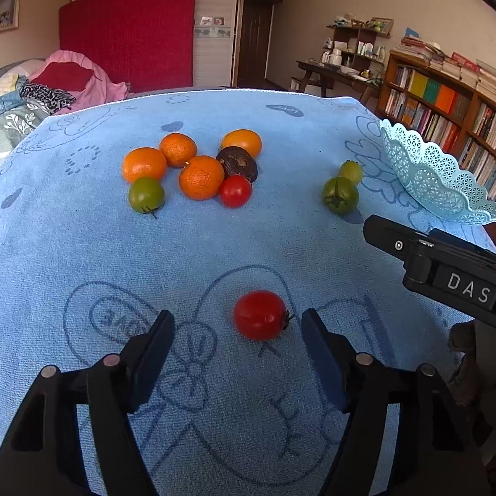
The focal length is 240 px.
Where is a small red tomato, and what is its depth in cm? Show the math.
Position in the image: (260, 314)
Edge pixels: (236, 327), (284, 304)
Apparent size = sqrt((284 - 236)^2 + (327 - 304)^2) = 53 px
Physical size ≈ 2.8 cm
Depth = focal length * physical size / apparent size = 240 * 2.8 / 53 = 12.7 cm
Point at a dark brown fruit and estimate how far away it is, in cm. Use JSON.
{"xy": [237, 162], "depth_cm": 19.9}
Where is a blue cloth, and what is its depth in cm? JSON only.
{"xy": [54, 272], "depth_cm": 13.4}
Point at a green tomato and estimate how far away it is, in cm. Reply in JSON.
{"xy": [340, 195], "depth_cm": 18.2}
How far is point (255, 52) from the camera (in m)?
3.732
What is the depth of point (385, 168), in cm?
26.8
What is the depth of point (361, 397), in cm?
5.4
